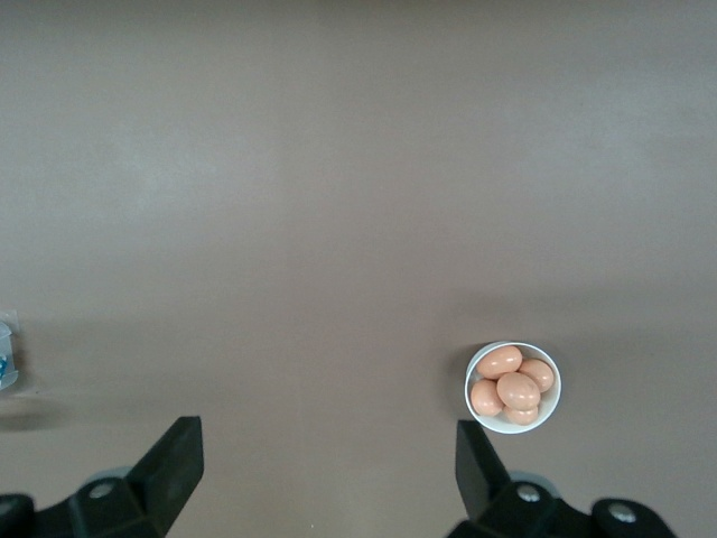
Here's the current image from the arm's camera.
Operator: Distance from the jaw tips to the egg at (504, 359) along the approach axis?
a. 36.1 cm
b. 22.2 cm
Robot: a
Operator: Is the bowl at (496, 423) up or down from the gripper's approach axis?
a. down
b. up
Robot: a
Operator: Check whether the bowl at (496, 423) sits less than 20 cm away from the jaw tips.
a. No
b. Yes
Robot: a
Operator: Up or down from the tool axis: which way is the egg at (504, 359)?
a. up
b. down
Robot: b
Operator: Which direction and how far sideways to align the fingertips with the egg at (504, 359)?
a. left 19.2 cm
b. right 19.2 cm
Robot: b
